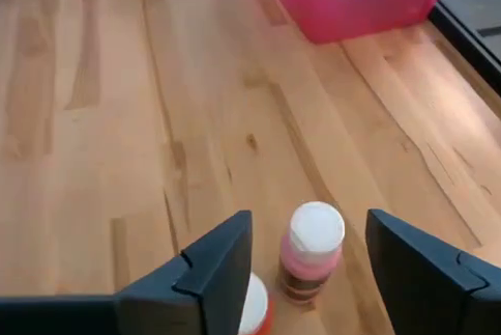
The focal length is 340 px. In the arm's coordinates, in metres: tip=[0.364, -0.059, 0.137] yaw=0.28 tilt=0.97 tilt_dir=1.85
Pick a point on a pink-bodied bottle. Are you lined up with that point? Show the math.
Pink-bodied bottle: at (311, 245)
Spot straight below the gripper: (298, 320)
Error right in the image ≈ 0.002 m
Error up in the image ≈ 0.014 m
Image right, in the arm's axes = (cos(yaw), sin(yaw)) = (cos(0.28), sin(0.28)) = (0.961, 0.276)
Image up, in the arm's axes = (-sin(yaw), cos(yaw)) = (-0.276, 0.961)
Move = error right × image right + error up × image up = 0.002 × (0.961, 0.276) + 0.014 × (-0.276, 0.961) = (-0.002, 0.014) m
Goal = tip + move = (0.364, -0.059) + (-0.002, 0.014) = (0.362, -0.045) m
Length of the move = √((-0.002)² + 0.014²) = 0.014 m
Lined up (within 0.02 m)? 0.014 < 0.02, so yes
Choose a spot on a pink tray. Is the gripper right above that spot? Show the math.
Pink tray: at (335, 16)
Spot straight below the gripper: (298, 320)
Error right in the image ≈ 0.045 m
Error up in the image ≈ 0.299 m
Image right, in the arm's axes = (cos(yaw), sin(yaw)) = (cos(0.28), sin(0.28)) = (0.961, 0.276)
Image up, in the arm's axes = (-sin(yaw), cos(yaw)) = (-0.276, 0.961)
Move = error right × image right + error up × image up = 0.045 × (0.961, 0.276) + 0.299 × (-0.276, 0.961) = (-0.039, 0.300) m
Goal = tip + move = (0.364, -0.059) + (-0.039, 0.300) = (0.325, 0.241) m
Length of the move = √((-0.039)² + 0.300²) = 0.303 m
Lined up (within 0.02 m)? 0.303 ≥ 0.02, so no
